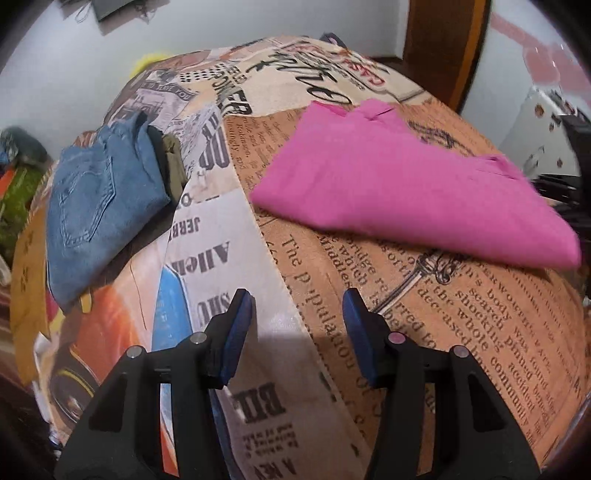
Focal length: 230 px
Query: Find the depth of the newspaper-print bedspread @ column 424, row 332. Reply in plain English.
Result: From the viewpoint of this photo, the newspaper-print bedspread @ column 424, row 332 is 3.7 inches away.
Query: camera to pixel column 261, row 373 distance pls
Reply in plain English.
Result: Pixel column 261, row 373 has a depth from the camera of 3.9 inches.
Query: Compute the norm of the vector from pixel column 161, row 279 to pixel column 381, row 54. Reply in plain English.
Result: Taking depth into account, pixel column 161, row 279 and pixel column 381, row 54 are 93.6 inches apart.
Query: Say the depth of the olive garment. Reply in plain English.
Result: Along the camera's viewing axis, the olive garment is 10.3 inches out.
